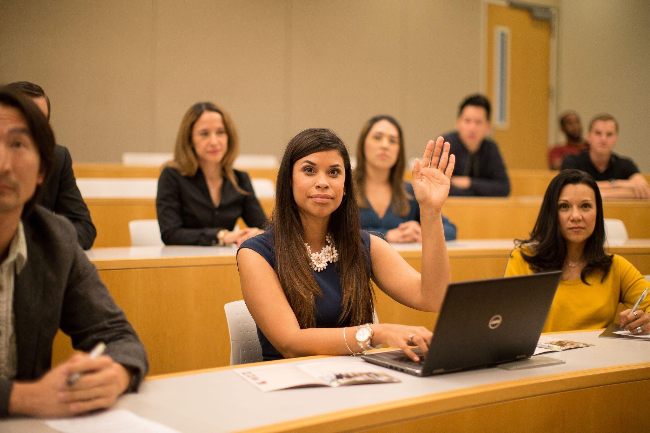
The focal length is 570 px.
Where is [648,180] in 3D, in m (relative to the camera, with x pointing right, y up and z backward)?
(2.91, 0.32, -5.15)

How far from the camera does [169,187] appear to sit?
2.96 m

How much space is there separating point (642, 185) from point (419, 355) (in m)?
3.18

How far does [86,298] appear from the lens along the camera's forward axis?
1.18 m

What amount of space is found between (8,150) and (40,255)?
0.21 m

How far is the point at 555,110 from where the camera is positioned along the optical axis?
762cm

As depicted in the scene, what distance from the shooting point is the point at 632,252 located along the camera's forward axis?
9.05 ft

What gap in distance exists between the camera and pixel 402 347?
1349 millimetres

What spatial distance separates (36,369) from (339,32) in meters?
5.95

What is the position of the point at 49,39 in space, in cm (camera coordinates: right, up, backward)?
(-260, 167, -540)

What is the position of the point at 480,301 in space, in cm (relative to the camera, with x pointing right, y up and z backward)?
(33, -18, -121)

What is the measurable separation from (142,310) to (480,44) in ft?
20.2

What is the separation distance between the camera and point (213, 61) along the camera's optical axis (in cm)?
600

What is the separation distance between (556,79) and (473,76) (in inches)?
50.7

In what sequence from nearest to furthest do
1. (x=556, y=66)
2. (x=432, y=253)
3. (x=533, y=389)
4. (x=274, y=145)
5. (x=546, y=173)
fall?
(x=533, y=389)
(x=432, y=253)
(x=546, y=173)
(x=274, y=145)
(x=556, y=66)

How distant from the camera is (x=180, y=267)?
92.4 inches

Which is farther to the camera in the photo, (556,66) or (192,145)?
(556,66)

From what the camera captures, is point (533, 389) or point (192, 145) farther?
point (192, 145)

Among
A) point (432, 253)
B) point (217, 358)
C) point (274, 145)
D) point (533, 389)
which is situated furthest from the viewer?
point (274, 145)

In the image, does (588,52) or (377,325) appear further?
(588,52)

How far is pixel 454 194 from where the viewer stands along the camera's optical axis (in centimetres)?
407

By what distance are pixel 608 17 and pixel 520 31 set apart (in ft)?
4.59

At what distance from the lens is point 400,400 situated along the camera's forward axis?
3.67 ft
